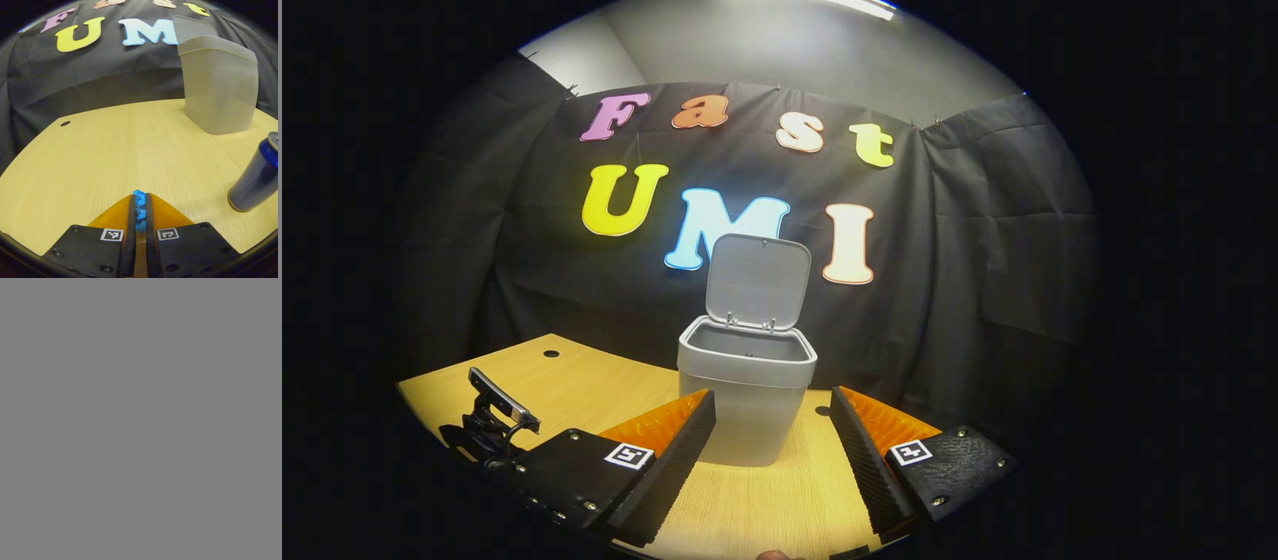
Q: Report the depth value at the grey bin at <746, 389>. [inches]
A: 12.3 inches
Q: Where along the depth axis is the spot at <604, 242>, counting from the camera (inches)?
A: 25.7 inches
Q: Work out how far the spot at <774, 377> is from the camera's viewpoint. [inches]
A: 12.4 inches
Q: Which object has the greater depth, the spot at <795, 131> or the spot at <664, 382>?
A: the spot at <795, 131>
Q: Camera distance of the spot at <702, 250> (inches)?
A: 27.9 inches
